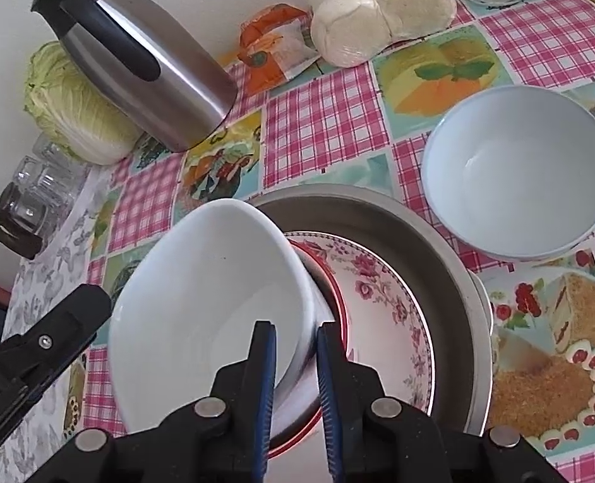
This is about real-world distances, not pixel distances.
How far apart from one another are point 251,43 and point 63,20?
0.756ft

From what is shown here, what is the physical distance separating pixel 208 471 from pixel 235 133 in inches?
15.89

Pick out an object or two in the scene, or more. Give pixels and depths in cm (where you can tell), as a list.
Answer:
- pale bowl (522, 171): 20.9 cm
- floral plate (381, 310): 21.3 cm
- red-rimmed dish (330, 287)
- white bowl (212, 316): 19.6 cm
- buns (376, 0): 30.6 cm
- steel pan (439, 253): 19.1 cm

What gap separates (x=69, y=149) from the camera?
1.640 feet

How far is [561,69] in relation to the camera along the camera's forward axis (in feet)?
0.790

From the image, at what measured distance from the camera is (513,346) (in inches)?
7.72

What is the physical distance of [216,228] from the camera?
7.18 inches

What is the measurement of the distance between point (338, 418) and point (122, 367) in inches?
5.06

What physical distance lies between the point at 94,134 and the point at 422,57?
433 millimetres

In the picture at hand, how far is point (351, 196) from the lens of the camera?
234mm

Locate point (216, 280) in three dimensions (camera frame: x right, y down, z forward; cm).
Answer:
(-4.1, 2.0, 19.3)

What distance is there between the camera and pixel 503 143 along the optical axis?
21.9 centimetres

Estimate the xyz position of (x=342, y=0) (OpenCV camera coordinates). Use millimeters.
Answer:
(43, -225, 311)

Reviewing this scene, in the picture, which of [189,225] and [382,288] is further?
[382,288]

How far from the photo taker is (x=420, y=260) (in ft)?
0.647

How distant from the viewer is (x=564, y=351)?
0.178 meters

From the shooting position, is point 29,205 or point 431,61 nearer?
point 431,61
